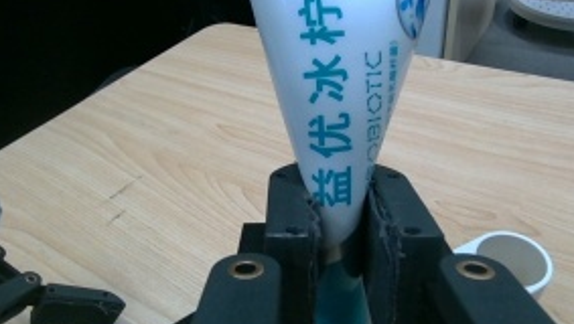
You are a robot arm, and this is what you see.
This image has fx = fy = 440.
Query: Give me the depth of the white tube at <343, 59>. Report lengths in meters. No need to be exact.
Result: 0.07 meters
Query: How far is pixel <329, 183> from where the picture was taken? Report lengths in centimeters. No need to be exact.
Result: 9 centimeters
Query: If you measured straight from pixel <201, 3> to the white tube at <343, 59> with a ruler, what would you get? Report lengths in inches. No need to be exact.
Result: 57 inches
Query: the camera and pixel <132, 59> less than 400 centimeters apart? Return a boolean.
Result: true
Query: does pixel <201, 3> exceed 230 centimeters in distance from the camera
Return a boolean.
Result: false
